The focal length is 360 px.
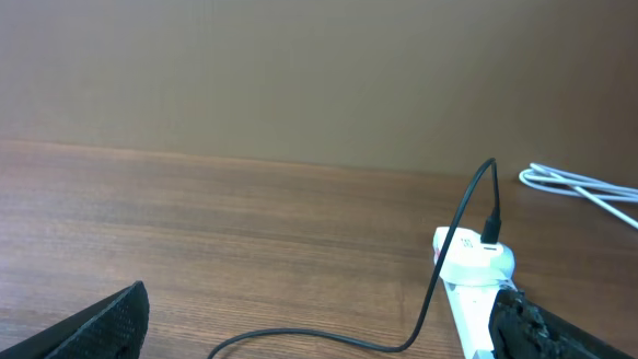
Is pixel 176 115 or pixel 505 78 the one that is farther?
pixel 176 115

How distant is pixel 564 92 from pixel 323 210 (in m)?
0.426

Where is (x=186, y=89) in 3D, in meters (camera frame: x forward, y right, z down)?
(0.599, -0.224, -0.153)

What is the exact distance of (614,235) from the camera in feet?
1.558

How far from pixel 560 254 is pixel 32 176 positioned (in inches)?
29.64

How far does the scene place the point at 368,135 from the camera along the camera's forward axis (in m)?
0.611

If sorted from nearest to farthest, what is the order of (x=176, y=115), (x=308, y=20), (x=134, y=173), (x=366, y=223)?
(x=366, y=223), (x=308, y=20), (x=134, y=173), (x=176, y=115)

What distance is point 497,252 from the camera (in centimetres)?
33.3

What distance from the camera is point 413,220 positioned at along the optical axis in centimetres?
48.6

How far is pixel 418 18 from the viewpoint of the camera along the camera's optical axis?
0.522 meters

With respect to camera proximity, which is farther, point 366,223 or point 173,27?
point 173,27

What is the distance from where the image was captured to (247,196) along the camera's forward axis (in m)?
0.523

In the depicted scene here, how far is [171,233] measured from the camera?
1.412ft

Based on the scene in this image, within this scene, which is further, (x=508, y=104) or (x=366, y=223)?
(x=508, y=104)

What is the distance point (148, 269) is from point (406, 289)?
270 millimetres

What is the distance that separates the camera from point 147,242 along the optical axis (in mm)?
413

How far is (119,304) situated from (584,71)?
0.672 m

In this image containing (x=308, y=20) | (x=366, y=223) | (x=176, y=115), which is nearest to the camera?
(x=366, y=223)

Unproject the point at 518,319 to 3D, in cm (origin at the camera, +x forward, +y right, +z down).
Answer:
(8.2, 4.6, 3.3)

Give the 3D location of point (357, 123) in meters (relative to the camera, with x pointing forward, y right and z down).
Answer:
(0.604, 0.065, -0.096)

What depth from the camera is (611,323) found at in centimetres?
33.8

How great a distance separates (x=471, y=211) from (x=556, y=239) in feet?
0.360

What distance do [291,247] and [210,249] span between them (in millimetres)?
93
